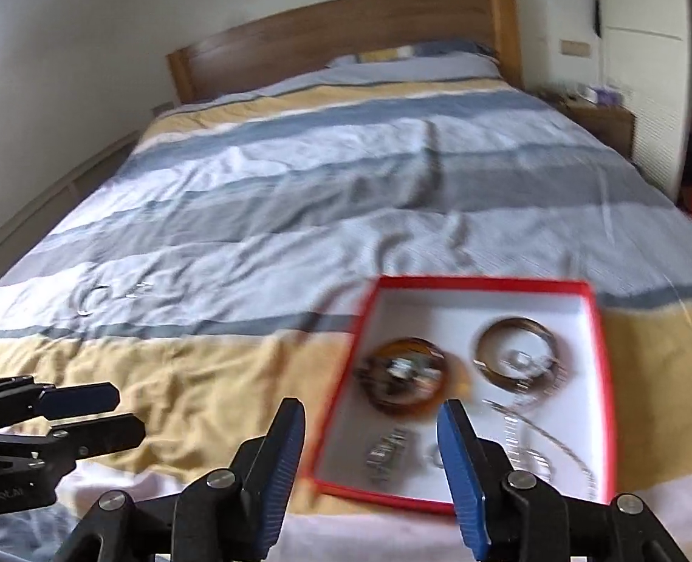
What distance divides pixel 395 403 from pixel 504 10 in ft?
6.205

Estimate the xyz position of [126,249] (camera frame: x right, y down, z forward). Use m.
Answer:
(-0.433, -0.070, 0.649)

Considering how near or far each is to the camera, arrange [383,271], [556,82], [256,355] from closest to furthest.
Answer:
[256,355]
[383,271]
[556,82]

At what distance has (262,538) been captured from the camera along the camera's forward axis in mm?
62

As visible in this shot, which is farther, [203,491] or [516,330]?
[516,330]

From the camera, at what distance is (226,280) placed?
479mm

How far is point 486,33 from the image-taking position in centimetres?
143.9

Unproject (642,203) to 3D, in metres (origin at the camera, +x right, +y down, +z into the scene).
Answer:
(0.431, -0.127, 0.417)

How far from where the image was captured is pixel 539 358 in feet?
0.931

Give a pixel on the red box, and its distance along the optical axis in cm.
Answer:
[603,360], 22.3 cm

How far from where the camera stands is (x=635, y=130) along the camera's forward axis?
4.112 ft

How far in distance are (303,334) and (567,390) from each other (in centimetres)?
24.8

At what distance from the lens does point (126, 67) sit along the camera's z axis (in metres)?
1.772

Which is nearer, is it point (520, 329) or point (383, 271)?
point (520, 329)

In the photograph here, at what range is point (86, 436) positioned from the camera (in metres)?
0.136

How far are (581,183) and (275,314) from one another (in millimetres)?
484

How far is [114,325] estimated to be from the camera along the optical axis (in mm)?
455

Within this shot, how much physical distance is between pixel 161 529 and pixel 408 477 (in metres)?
0.216
